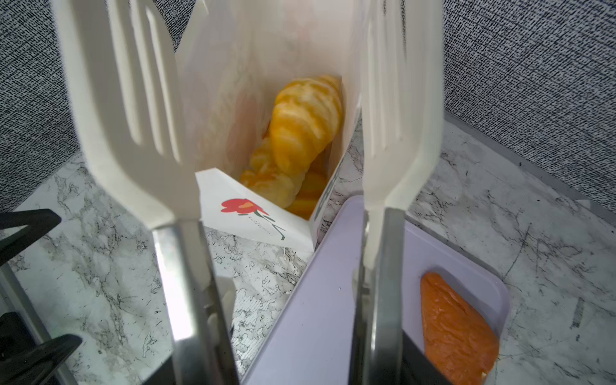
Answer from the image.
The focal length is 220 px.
Compare the depth of the point at [151, 111] and the point at [235, 240]. Which is farther? Answer: The point at [235, 240], it's more distant.
Give the depth of the point at [462, 358] relative to the camera. Answer: It's about 26.4cm away.
Depth estimate for the point at [114, 365], please. Answer: Estimated at 32.6cm.
How far away does the point at [553, 88] sit from the point where this was shot? Answer: 30.8cm, roughly.
